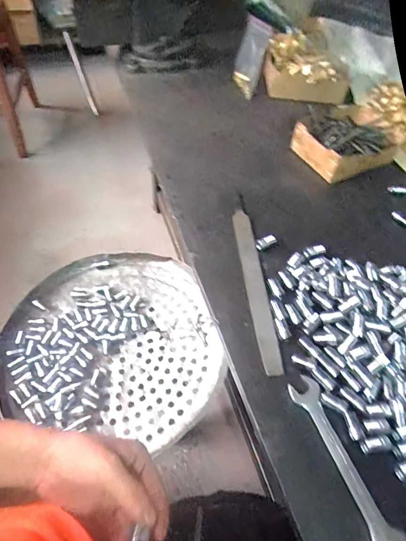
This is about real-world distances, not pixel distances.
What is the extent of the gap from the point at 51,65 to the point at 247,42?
5.043ft

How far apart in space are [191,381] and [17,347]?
30.5 centimetres

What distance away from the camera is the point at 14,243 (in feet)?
4.49

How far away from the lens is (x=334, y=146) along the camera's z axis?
64.7cm

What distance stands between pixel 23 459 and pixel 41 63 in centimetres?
211.7

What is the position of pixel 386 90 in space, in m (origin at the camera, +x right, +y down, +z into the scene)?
(0.405, -0.398, 0.801)

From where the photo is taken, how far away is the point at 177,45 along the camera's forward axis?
81.4 cm

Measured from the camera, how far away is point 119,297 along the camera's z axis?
70.3 centimetres

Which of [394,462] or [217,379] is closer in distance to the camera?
[394,462]

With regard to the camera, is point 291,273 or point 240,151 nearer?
point 291,273

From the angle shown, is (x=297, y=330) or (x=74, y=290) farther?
(x=74, y=290)

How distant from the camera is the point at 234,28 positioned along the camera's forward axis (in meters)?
0.83

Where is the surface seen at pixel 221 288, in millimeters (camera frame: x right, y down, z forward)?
(25, 25, 498)

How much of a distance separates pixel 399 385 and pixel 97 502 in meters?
0.33

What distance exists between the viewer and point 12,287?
138.0 centimetres

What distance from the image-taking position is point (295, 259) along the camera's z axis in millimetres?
505

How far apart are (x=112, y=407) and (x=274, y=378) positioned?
303 mm

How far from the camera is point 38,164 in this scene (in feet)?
4.92

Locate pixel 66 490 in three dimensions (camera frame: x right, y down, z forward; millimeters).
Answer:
(-117, 189, 310)

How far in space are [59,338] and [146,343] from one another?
15.4cm

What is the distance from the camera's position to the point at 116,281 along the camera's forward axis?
0.73 metres

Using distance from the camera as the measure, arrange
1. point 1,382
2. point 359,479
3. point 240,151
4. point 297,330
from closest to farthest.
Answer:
point 359,479, point 297,330, point 1,382, point 240,151

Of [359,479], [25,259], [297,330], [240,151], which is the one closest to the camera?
[359,479]
